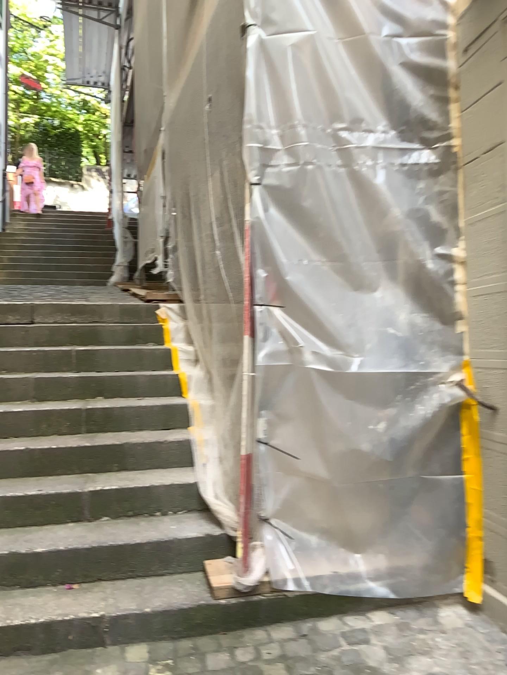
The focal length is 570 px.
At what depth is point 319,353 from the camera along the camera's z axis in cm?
240

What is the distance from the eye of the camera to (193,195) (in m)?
3.75

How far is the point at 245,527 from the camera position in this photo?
228 cm

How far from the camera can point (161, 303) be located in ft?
15.5

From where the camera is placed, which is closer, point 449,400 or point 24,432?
point 449,400

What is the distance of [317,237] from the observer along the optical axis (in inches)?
97.6

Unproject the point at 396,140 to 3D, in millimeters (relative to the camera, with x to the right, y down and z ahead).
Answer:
(621, -861, 2484)

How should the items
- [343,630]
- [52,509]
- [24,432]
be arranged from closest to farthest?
[343,630]
[52,509]
[24,432]

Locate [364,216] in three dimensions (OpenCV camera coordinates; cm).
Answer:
(48, -53, 249)

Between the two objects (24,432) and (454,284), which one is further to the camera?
(24,432)

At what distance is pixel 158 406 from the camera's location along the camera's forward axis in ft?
11.5

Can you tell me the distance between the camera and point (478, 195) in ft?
7.49

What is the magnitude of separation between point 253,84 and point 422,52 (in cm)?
74

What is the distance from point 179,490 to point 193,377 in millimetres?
1001

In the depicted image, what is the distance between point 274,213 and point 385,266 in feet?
1.77

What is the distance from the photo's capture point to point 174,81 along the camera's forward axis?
4410mm

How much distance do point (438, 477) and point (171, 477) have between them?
1.34m

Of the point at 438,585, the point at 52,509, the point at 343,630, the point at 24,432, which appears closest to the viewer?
the point at 343,630

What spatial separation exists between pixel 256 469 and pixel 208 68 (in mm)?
2220

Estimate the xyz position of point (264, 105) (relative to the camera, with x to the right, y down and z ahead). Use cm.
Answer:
(4, -102, 250)

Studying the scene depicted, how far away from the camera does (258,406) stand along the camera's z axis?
2463 millimetres

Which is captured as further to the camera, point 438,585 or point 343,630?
point 438,585

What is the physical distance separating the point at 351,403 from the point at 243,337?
1.86 ft
